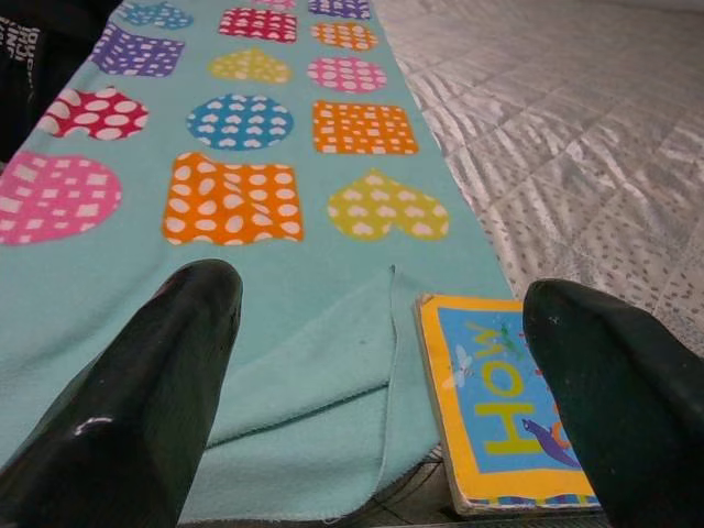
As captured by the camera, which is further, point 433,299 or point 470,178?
point 470,178

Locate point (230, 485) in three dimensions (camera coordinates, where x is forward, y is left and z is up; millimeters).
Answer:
(276, 77, -135)

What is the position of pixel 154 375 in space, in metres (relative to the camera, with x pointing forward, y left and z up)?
(0.062, 0.028, -0.015)

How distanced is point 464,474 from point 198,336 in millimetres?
252

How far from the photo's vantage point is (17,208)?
0.408 m

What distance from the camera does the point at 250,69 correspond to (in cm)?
68.5

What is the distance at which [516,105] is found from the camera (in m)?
0.729

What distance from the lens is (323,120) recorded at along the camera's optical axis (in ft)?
2.002

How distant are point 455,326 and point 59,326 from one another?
30.0 cm

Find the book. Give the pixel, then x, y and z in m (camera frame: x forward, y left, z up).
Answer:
(494, 413), at (0.314, -0.097, -0.103)

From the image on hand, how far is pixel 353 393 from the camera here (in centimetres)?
31.6

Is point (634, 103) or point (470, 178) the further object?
point (634, 103)

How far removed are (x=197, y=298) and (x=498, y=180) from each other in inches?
21.03

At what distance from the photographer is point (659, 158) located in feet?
2.179

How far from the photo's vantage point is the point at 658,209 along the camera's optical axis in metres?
0.563

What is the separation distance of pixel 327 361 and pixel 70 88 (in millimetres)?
507

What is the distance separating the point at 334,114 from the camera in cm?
62.7
